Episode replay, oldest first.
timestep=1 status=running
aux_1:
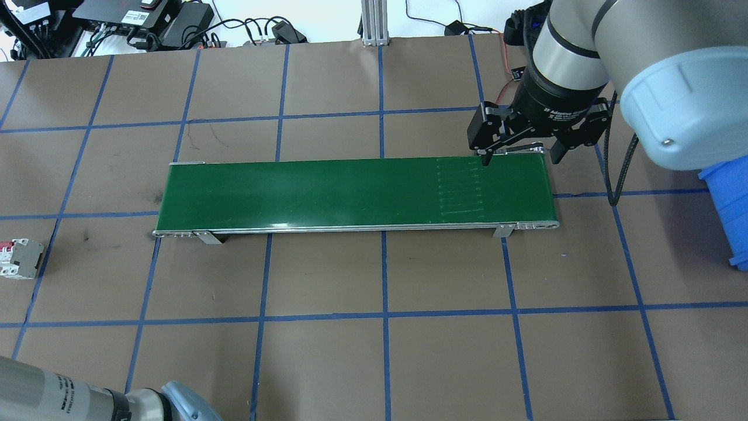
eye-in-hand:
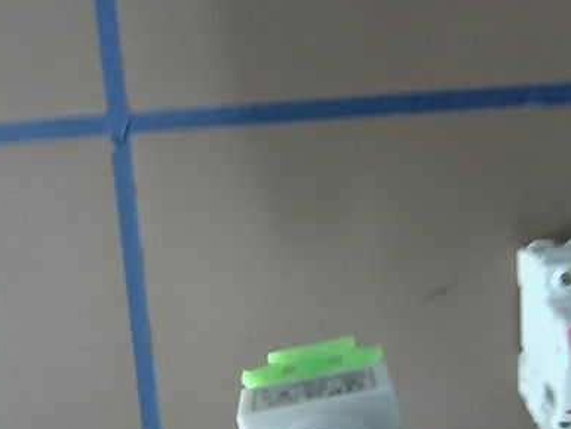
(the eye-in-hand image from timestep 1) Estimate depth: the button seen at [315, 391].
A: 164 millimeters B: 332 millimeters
A
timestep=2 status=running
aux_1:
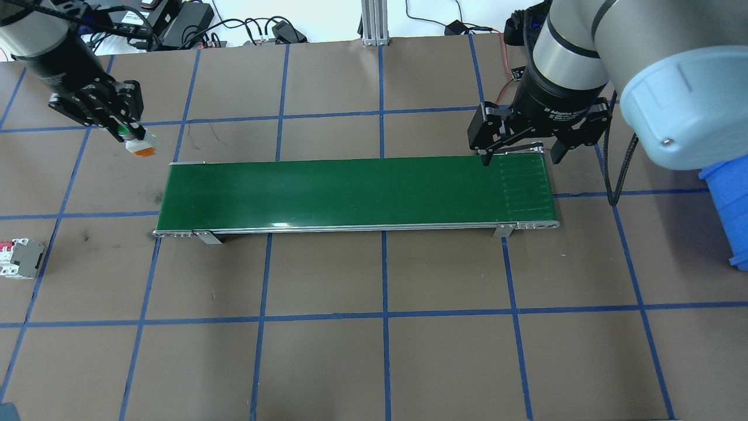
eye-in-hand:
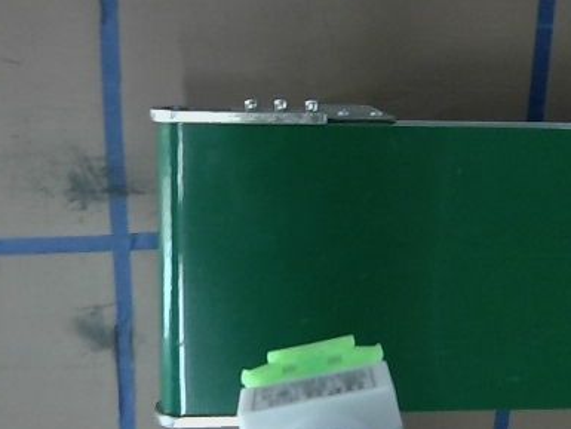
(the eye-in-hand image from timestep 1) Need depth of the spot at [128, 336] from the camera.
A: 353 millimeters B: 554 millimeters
A
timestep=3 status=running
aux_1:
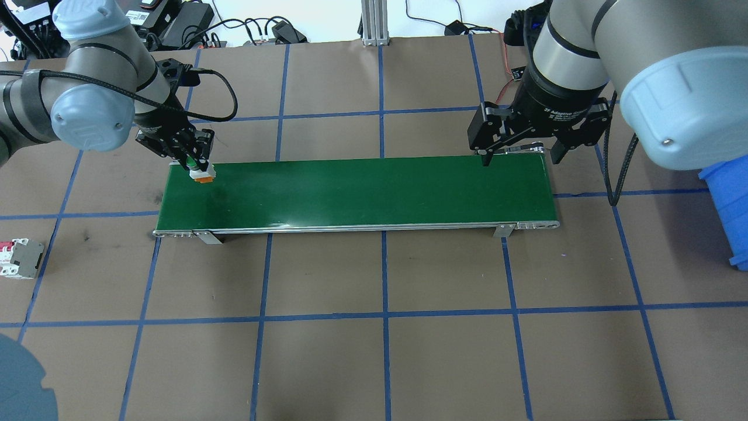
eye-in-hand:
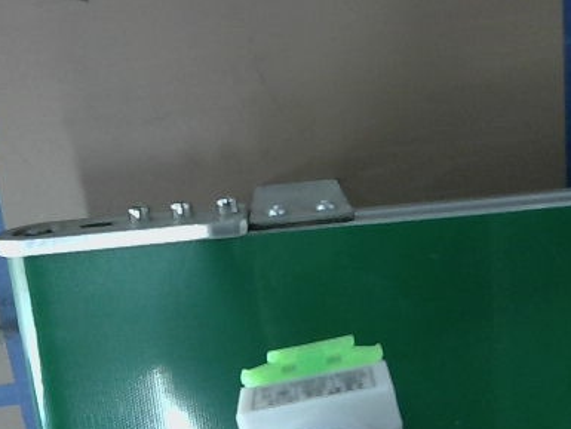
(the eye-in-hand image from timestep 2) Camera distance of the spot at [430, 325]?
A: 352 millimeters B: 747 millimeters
A
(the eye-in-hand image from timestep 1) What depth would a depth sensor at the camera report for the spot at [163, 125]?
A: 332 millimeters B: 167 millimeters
A
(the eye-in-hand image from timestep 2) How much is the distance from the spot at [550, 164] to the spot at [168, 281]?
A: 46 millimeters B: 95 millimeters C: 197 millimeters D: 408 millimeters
C
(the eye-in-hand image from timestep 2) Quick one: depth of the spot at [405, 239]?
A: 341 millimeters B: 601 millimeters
A
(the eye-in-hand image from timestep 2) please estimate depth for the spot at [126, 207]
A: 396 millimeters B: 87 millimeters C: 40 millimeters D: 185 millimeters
A
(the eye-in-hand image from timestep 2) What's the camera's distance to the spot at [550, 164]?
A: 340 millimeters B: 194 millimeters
A
